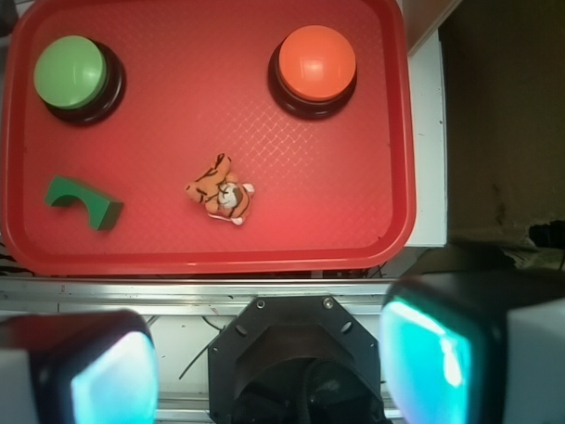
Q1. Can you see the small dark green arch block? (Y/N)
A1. Y

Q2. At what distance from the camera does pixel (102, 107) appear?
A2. approx. 0.276 m

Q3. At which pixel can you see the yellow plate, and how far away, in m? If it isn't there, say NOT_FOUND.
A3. NOT_FOUND

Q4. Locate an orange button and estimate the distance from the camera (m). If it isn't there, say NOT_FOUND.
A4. (314, 68), 0.268 m

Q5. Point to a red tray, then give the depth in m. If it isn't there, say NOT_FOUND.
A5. (202, 95), 0.294 m

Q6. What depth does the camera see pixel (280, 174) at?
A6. approx. 0.294 m

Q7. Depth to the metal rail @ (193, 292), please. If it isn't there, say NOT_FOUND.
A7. approx. 0.276 m

